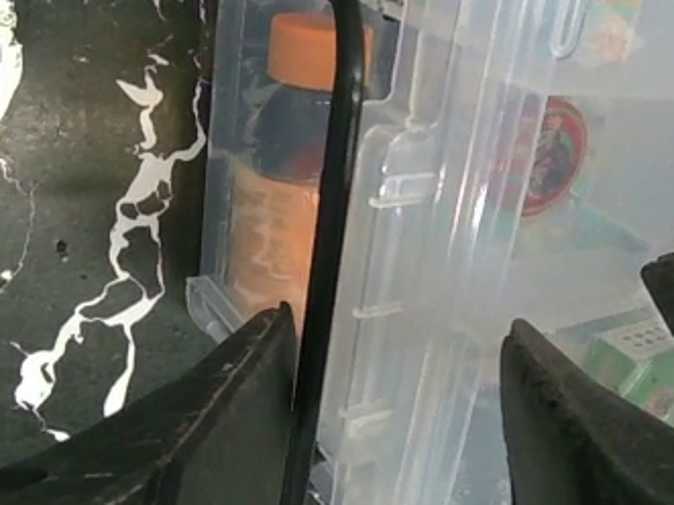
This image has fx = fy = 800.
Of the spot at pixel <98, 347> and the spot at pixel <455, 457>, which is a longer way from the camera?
The spot at pixel <98, 347>
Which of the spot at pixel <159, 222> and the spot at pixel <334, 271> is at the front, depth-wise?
The spot at pixel <334, 271>
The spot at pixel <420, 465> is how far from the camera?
15.5 cm
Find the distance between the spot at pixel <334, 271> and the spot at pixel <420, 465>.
4.3 cm
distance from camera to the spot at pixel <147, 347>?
26.9 cm
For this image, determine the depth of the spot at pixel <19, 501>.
6.5 cm
